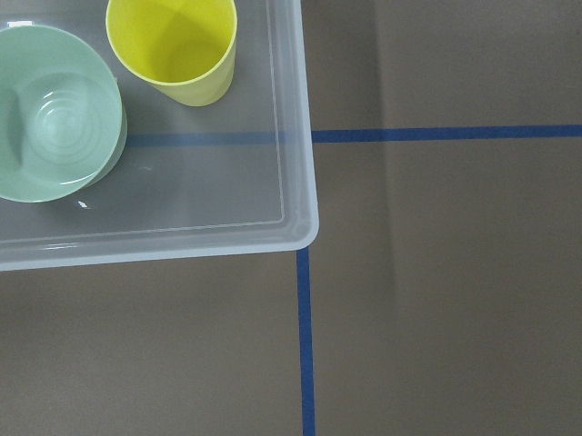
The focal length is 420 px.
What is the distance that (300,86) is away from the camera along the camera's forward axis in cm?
24.2

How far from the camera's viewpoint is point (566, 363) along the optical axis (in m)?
0.348

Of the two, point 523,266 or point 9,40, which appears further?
point 523,266

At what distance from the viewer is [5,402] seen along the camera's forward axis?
0.325 m

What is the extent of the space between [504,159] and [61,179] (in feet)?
1.161

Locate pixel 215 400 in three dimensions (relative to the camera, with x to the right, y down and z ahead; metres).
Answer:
(-0.059, 0.142, 0.333)

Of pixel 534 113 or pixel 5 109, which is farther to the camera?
pixel 534 113

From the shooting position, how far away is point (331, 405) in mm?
338

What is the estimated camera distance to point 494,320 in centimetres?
34.5

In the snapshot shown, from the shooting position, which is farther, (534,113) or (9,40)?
(534,113)

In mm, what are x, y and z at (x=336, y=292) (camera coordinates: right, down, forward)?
(36, 58, 339)

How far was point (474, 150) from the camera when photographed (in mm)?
346

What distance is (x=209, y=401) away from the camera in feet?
1.092

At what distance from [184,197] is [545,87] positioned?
1.015ft

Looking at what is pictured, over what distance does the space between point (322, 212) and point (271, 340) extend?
11.0 cm

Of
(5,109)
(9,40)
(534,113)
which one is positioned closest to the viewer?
(9,40)

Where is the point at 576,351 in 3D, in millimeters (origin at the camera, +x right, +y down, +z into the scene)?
(237, 108, 349)

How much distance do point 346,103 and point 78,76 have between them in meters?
0.211

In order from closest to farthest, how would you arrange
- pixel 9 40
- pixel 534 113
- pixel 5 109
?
pixel 9 40, pixel 5 109, pixel 534 113

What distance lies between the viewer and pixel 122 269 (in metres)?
0.331

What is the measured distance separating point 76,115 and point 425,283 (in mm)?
306

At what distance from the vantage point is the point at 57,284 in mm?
328

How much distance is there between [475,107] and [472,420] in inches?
10.05
